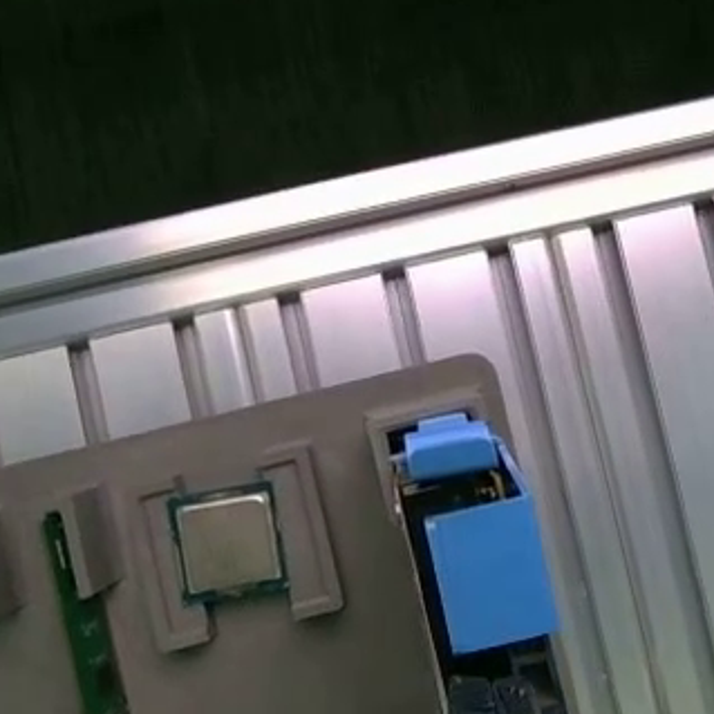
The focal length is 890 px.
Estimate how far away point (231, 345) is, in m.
0.33
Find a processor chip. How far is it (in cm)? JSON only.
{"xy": [222, 529], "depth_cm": 30.1}
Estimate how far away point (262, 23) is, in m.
1.16
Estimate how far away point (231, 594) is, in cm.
30.2
